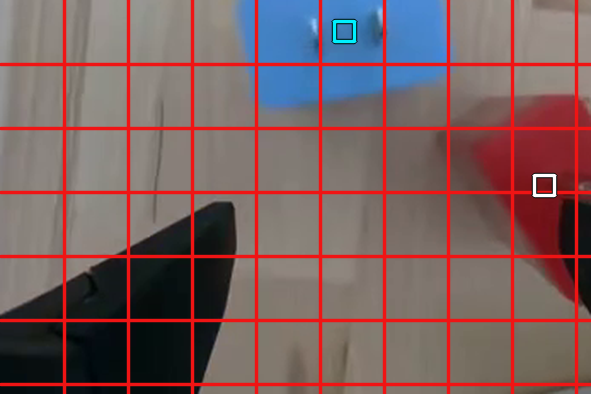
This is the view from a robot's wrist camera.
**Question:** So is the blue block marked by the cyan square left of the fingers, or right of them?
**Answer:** left

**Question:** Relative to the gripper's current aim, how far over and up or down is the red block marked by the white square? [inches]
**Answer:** 1.3 inches to the right; 0.0 inches up

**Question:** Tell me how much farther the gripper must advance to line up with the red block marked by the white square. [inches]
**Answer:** around 0.7 inches

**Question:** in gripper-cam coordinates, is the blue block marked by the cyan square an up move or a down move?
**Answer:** up

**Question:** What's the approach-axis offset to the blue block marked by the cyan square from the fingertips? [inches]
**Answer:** around 1.0 inches

